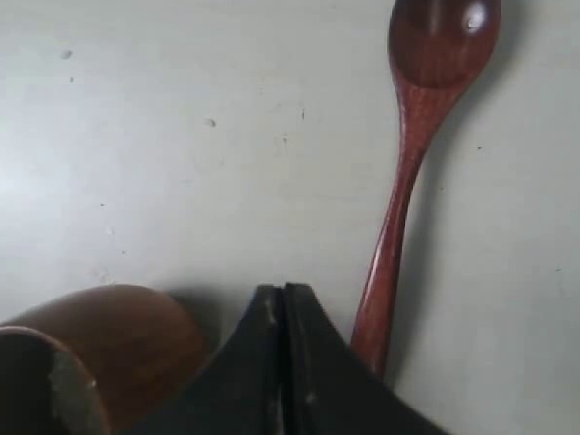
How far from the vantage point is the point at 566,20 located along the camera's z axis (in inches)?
7.14

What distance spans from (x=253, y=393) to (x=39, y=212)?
20.3 centimetres

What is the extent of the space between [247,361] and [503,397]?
5.61 inches

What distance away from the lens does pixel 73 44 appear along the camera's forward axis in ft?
0.76

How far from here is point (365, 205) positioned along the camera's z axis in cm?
19.9

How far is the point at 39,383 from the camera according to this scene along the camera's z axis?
20.1cm

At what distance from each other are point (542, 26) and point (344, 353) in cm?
16.2

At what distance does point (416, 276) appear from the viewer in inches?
7.65

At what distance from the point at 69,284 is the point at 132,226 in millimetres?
43

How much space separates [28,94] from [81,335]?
0.484ft

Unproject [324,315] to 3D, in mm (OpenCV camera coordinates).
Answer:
(7, 20, 100)

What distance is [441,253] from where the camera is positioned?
192 millimetres

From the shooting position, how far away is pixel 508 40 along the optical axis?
18.6 centimetres

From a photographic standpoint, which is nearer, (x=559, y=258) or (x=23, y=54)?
(x=559, y=258)

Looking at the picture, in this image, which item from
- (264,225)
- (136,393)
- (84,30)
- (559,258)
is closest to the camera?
(136,393)

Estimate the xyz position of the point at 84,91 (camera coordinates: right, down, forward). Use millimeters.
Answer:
(-99, -61, 231)

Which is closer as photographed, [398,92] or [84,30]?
[398,92]

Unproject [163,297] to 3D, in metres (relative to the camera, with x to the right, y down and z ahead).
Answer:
(-0.051, 0.032, 0.199)

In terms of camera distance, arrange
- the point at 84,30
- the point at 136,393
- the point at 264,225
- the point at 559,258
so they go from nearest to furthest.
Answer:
the point at 136,393
the point at 559,258
the point at 264,225
the point at 84,30

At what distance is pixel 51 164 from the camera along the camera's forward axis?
0.23m

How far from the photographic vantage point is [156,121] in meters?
0.22

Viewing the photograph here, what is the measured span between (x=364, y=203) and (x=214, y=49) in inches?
3.82

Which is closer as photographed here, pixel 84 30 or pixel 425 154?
pixel 425 154
